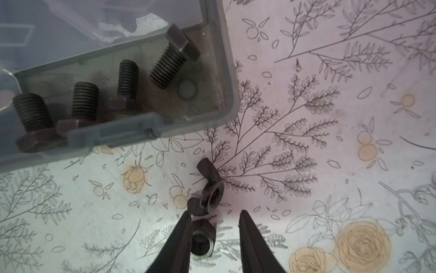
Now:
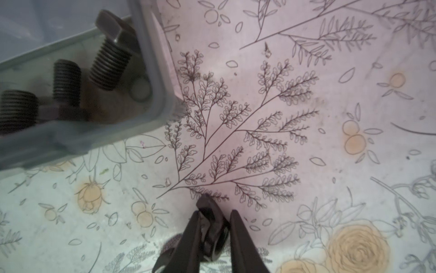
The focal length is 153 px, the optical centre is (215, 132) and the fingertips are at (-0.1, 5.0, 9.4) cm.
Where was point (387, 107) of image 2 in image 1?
[397, 123]
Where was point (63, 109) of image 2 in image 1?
[128, 102]
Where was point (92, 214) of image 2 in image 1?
[134, 193]
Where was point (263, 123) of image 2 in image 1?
[289, 127]
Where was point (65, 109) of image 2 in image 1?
[129, 102]
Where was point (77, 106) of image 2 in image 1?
[135, 99]
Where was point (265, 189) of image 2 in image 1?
[287, 184]
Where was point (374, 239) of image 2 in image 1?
[377, 235]
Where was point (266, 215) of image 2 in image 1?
[286, 206]
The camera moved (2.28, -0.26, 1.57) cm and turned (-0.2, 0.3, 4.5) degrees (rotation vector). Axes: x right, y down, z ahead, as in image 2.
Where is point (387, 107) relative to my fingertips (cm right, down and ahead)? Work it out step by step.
Same point in image 1: (397, 123)
Lens distortion: small
With the camera's turn undone = (397, 123) rotated by (0.2, -0.3, -4.5) degrees = (394, 108)
Disparity in x = 394 - 387 = 7 px, too small to triangulate
Estimated depth ≈ 9.2 cm
Right of the camera = (x - centre x) · depth / focal length = (387 - 215) · 9.2 / 153 = 10.3 cm
Down from the camera = (y - centre y) · depth / focal length = (107 - 132) · 9.2 / 153 = -1.5 cm
From the fingertips = (right, down, depth) - fingertips = (10.3, -1.5, 9.2) - (-0.1, 5.0, 9.4) = (10.4, -6.5, -0.2) cm
Is that point where the fingertips would close? no
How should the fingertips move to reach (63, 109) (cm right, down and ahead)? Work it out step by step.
Same point in image 1: (128, 102)
Lens distortion: small
With the camera's turn undone = (128, 102) rotated by (0.2, -0.3, -4.5) degrees = (125, 108)
Disparity in x = 125 - 63 = 62 px
Pixels from centre = 125 - 215 = -90 px
Depth = (focal length · move right - pixels from centre · move ahead) / disparity = (153 · 2.28 - (-90) · 1.57) / 62 = (348.84 - (-141.3)) / 62 = 490.14 / 62 = 7.9 cm
Right of the camera = (x - centre x) · depth / focal length = (63 - 215) · 7.9 / 153 = -7.8 cm
Down from the camera = (y - centre y) · depth / focal length = (109 - 132) · 7.9 / 153 = -1.2 cm
From the fingertips = (right, down, depth) - fingertips = (-7.8, -1.2, 7.9) - (-0.1, 5.0, 9.4) = (-7.7, -6.2, -1.5) cm
Is that point where the fingertips would close? no
